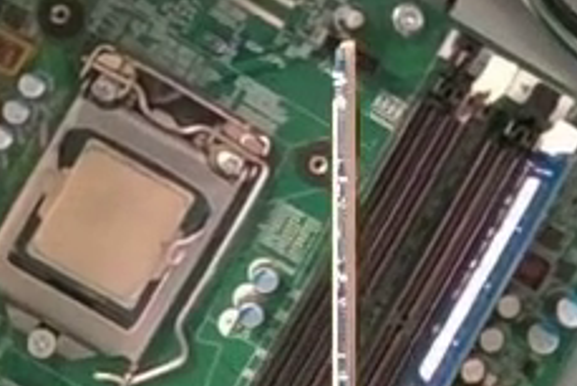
Prompt: To grasp the CPU socket, what opening width is needed, in m? Round it.
Response: about 0.05 m

